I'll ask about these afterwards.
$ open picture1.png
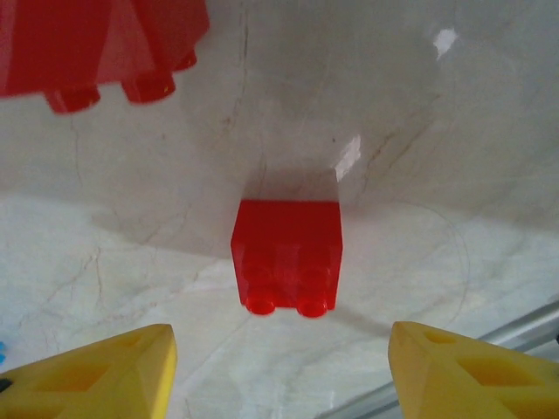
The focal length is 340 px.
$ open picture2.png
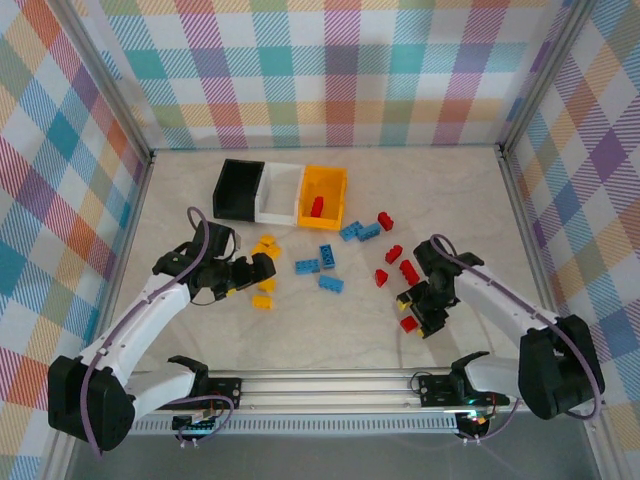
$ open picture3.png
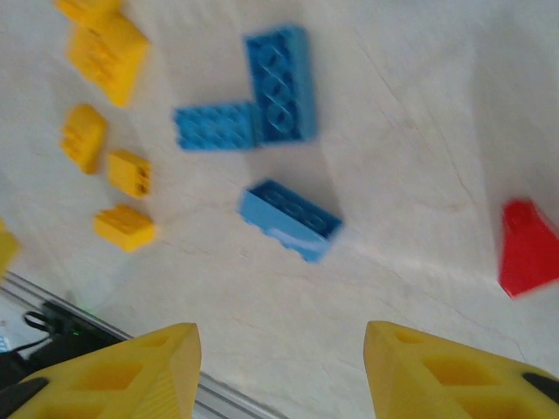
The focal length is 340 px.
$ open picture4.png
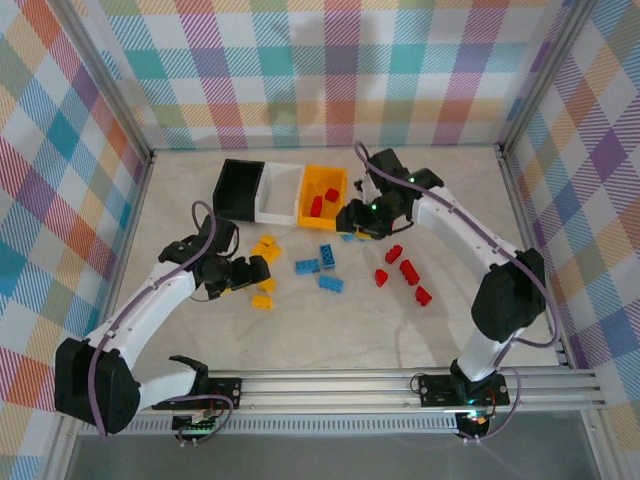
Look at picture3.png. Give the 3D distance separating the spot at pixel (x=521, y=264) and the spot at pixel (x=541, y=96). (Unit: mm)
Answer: 78
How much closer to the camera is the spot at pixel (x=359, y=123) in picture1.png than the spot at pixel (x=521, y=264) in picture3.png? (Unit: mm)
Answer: 66
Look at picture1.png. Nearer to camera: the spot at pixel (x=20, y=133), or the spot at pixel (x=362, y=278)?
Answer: spot at pixel (x=20, y=133)
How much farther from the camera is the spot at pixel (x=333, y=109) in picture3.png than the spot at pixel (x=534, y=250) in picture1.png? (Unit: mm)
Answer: 94
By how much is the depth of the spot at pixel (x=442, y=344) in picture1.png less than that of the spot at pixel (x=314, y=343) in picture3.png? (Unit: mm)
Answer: 201
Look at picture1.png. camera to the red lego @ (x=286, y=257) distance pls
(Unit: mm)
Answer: 98
